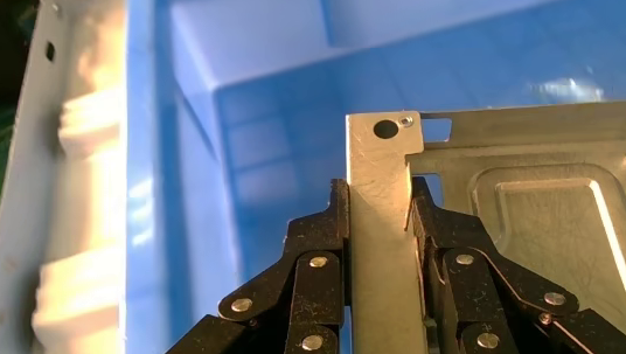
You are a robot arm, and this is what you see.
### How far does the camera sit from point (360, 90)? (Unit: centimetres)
29.4

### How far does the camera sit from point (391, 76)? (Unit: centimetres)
29.7

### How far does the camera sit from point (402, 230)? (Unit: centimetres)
14.8

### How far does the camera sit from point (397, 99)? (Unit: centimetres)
28.5

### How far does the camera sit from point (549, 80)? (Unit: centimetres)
27.5

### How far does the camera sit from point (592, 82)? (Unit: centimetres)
26.9

